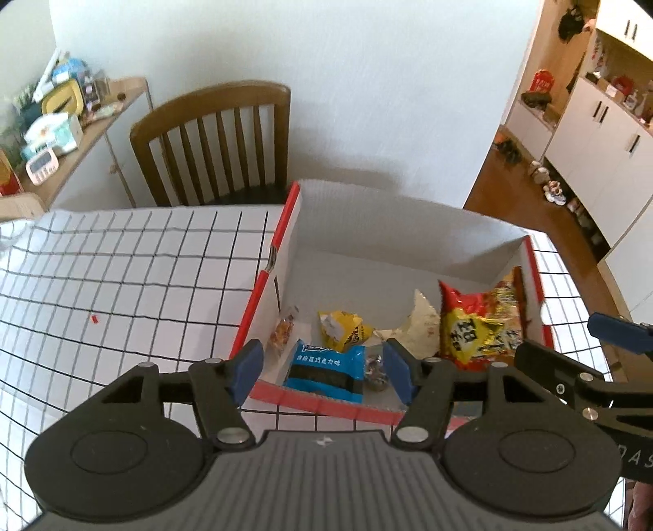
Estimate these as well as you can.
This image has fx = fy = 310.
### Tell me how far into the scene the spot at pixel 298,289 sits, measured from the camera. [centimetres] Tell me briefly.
The spot at pixel 298,289 lies at roughly 35.8 centimetres from the camera.

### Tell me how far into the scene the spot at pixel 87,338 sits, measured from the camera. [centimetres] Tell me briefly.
The spot at pixel 87,338 lies at roughly 29.3 centimetres from the camera.

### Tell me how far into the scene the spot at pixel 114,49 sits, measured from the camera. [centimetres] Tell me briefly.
The spot at pixel 114,49 lies at roughly 59.9 centimetres from the camera.

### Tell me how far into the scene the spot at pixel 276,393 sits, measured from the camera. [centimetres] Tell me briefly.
The spot at pixel 276,393 lies at roughly 21.1 centimetres from the camera.

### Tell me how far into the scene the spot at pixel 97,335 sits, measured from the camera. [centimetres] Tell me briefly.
The spot at pixel 97,335 lies at roughly 29.8 centimetres from the camera.

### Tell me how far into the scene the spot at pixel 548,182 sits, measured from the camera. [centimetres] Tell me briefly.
The spot at pixel 548,182 lies at roughly 183.1 centimetres from the camera.

